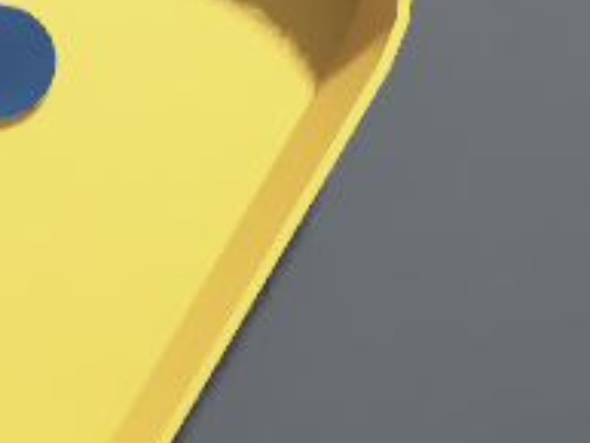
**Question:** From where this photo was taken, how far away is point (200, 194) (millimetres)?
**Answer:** 281 millimetres.

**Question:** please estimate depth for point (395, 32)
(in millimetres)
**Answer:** 258 millimetres.

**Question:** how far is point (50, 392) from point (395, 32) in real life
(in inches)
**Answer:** 3.8 inches.

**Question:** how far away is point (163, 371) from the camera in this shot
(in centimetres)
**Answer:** 28.3 centimetres.

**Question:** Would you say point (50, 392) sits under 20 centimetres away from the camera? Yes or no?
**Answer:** No.

